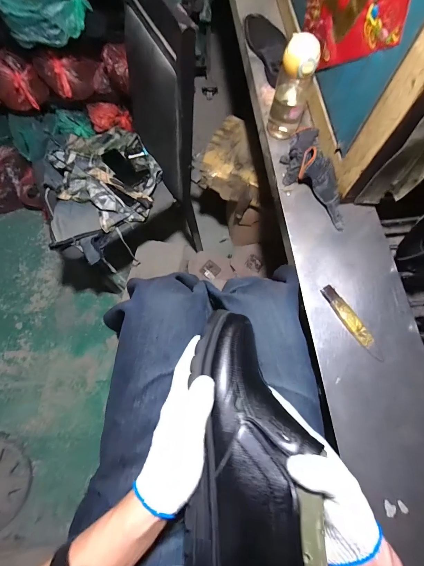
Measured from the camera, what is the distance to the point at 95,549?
0.827 feet

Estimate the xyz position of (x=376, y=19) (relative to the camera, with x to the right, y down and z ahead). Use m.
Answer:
(0.262, -0.419, 0.430)

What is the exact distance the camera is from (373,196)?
58.6 cm

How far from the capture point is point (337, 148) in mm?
586

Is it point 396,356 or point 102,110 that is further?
point 102,110

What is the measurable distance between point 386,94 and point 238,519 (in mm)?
609

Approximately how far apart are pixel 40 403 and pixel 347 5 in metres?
1.525

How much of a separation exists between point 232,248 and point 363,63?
33.96 inches

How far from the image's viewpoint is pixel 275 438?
0.294 metres

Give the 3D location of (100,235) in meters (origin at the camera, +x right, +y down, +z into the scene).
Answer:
(-0.351, -0.151, 0.850)

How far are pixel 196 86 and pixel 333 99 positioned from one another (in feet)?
4.807

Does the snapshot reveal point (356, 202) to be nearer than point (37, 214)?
Yes

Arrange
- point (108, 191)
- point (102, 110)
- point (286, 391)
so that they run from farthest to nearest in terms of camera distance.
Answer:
point (102, 110) > point (108, 191) > point (286, 391)

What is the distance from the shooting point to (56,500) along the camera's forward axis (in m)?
1.015

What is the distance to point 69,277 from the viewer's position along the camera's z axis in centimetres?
125.7

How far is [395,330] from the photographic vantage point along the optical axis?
1.714 ft

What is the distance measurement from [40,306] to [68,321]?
15.8cm

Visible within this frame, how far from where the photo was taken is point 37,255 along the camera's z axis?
1296 mm

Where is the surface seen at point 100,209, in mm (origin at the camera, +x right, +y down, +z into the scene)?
(-355, -233, 857)

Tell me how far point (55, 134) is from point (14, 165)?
0.245 meters

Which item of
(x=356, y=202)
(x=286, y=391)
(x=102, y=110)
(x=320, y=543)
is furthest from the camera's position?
(x=102, y=110)

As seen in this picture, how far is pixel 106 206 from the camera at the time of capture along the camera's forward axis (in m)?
0.863

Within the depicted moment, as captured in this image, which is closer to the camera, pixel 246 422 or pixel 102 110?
pixel 246 422
